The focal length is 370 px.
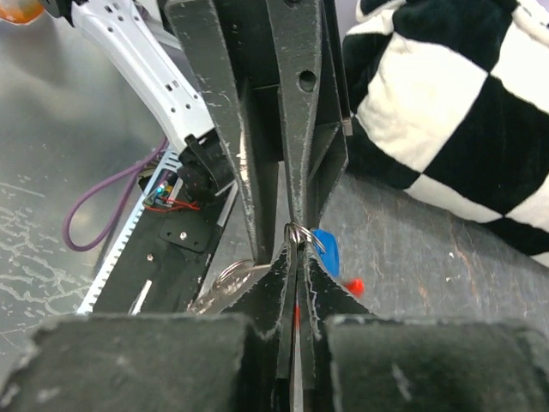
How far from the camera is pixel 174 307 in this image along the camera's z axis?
511mm

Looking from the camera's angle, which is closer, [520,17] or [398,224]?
[520,17]

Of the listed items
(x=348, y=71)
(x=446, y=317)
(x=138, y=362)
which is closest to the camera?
(x=138, y=362)

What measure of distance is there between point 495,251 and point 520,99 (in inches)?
12.07

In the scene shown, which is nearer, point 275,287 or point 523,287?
point 275,287

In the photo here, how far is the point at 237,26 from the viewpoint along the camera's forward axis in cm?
16.1

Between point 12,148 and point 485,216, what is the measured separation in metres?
0.710

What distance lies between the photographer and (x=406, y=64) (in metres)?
0.481

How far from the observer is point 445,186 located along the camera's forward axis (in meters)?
0.535

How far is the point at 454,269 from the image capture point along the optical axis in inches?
24.10

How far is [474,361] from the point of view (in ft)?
0.096

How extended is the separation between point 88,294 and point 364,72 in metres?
0.483

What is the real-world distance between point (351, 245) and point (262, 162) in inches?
17.68

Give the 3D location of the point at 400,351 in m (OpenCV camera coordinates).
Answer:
(0.011, 0.012, 0.030)

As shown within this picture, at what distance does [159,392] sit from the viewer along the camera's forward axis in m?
0.030

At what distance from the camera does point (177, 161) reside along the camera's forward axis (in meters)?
0.596

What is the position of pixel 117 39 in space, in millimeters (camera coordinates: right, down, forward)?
(-173, -184, 421)
